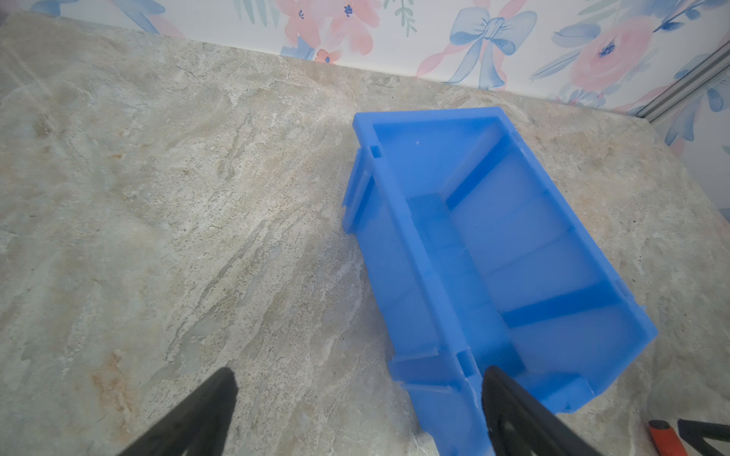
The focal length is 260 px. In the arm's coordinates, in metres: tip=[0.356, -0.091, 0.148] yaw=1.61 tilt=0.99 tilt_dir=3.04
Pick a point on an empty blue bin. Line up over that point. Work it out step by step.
Empty blue bin: at (398, 220)
Going straight down, the gripper lands at: (322, 385)
Gap right in the picture: about 0.031 m
Gap up in the picture: about 0.082 m
Picture right, in the arm's axes = (cos(yaw), sin(yaw)) = (cos(1.61), sin(1.61)) = (-0.039, 0.999)
Picture up, in the arm's axes = (-sin(yaw), cos(yaw)) = (-0.999, -0.039)
Move = gap right * picture right + gap up * picture up = 0.031 * (-0.039, 0.999) + 0.082 * (-0.999, -0.039) = (-0.083, 0.028) m
New position = tip + move = (0.356, -0.091) + (-0.083, 0.028) = (0.273, -0.063) m
Length of the move = sqrt((-0.083)^2 + 0.028^2) = 0.088 m
Already lined up (within 0.02 m)? 0.088 >= 0.02, so no
